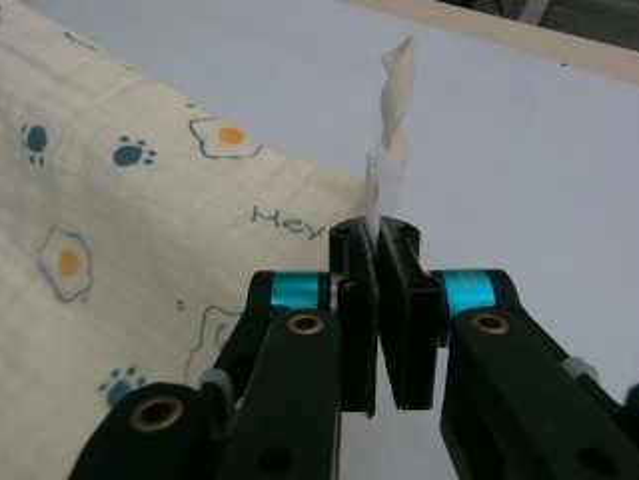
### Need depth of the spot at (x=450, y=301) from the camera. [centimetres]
7.8 cm

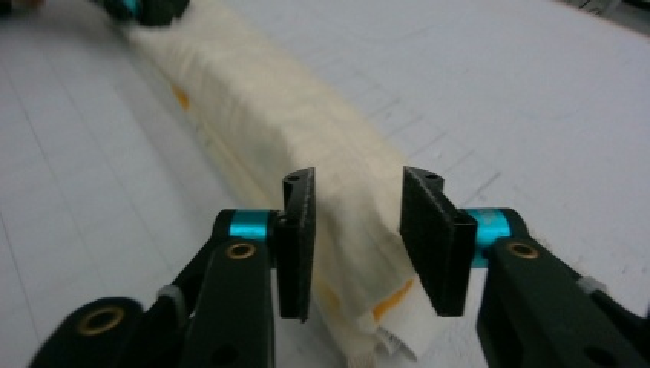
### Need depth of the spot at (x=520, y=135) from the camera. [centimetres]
20.8 cm

